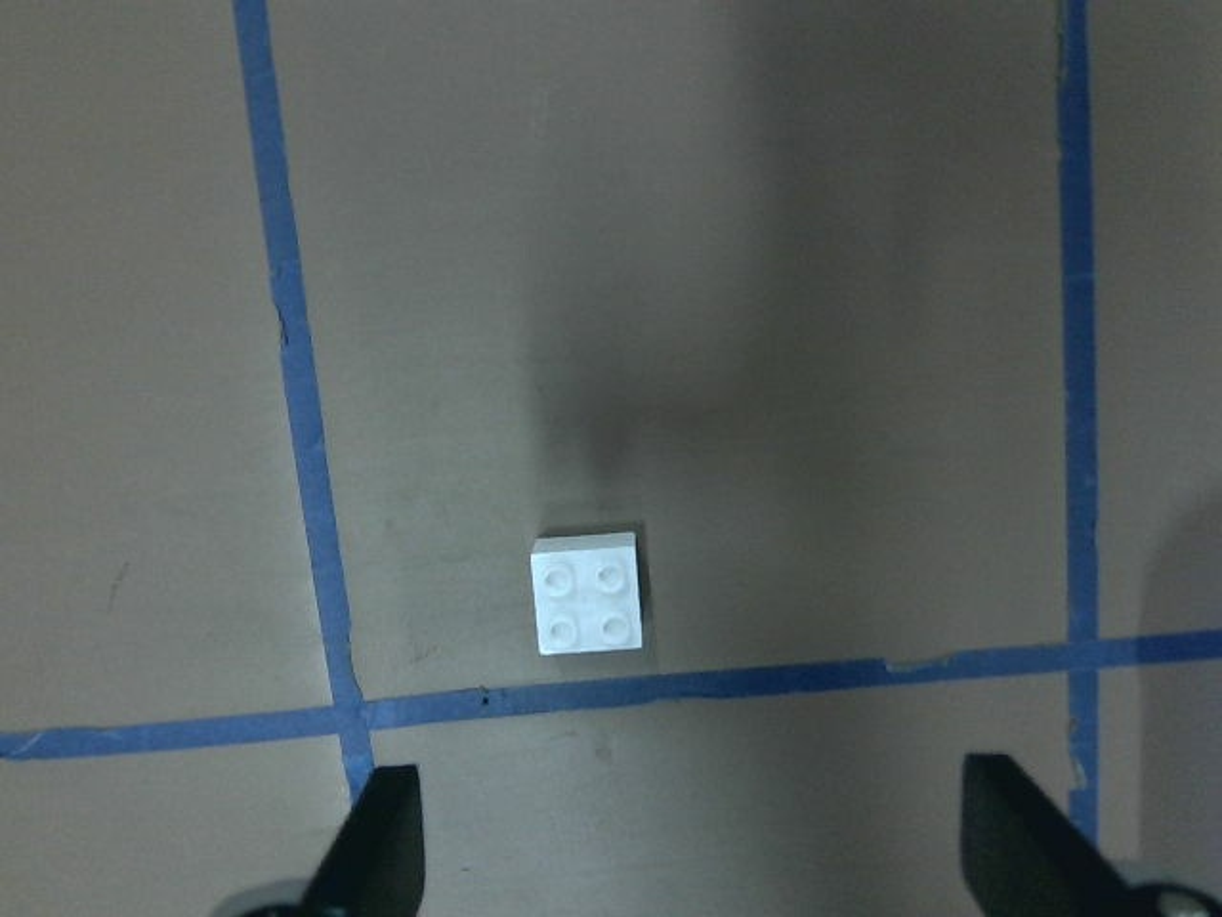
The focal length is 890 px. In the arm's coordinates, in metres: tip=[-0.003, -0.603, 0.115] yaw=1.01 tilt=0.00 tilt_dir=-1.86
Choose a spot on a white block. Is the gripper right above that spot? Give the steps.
White block: at (587, 587)
Spot straight below the gripper: (658, 595)
Gap right in the picture ~ -0.021 m
Gap up in the picture ~ 0.008 m
Picture right, in the arm's axes = (cos(yaw), sin(yaw)) = (cos(1.01), sin(1.01)) = (0.532, 0.847)
Picture up, in the arm's axes = (-sin(yaw), cos(yaw)) = (-0.847, 0.532)
Move = gap right * picture right + gap up * picture up = -0.021 * (0.532, 0.847) + 0.008 * (-0.847, 0.532) = (-0.018, -0.014) m
Goal = tip + move = (-0.003, -0.603) + (-0.018, -0.014) = (-0.021, -0.617) m
Length of the move = sqrt((-0.018)**2 + (-0.014)**2) = 0.023 m
Lined up (within 0.02 m)? 0.023 >= 0.02, so no
